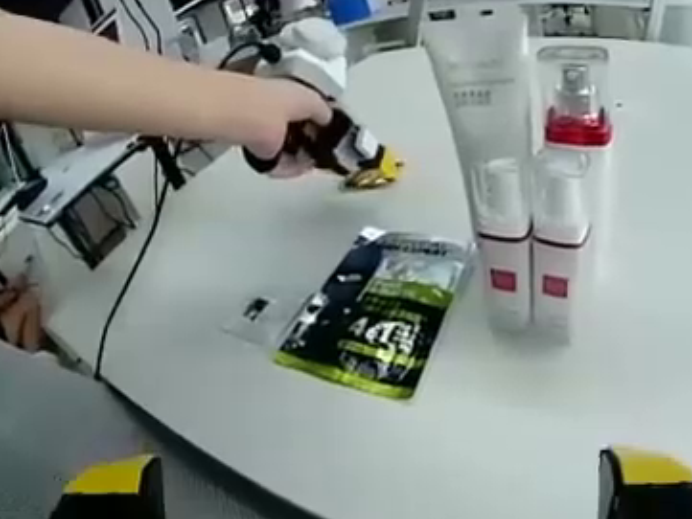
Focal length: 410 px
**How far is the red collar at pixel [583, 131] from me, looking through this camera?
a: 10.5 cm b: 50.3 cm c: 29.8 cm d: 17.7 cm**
d

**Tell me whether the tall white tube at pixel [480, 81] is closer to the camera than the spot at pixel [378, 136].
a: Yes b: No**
a

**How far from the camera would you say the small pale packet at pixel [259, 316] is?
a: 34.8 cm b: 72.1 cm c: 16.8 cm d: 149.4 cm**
a

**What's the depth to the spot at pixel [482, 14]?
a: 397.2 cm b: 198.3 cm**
b

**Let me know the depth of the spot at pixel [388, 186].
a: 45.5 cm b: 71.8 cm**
a

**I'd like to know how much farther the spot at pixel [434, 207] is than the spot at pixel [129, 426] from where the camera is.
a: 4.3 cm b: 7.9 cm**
b

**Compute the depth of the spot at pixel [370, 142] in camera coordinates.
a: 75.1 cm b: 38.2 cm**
b

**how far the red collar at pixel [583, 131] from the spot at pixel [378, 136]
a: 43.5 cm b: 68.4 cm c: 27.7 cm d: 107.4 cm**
a

